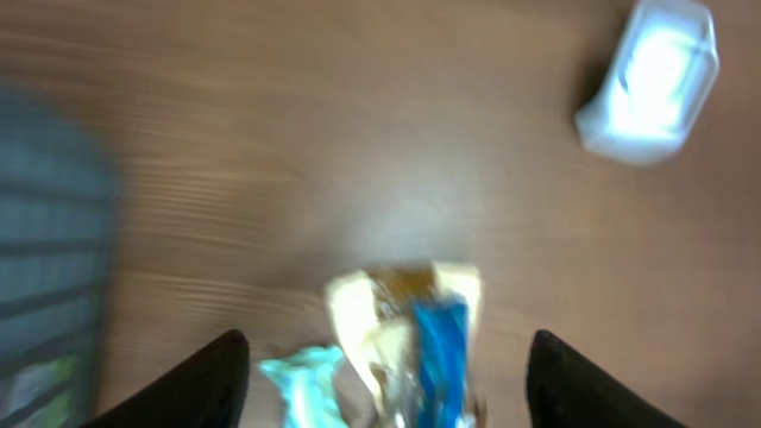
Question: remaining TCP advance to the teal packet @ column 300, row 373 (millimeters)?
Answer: 193 mm

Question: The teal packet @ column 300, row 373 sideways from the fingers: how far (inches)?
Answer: 3.1 in left

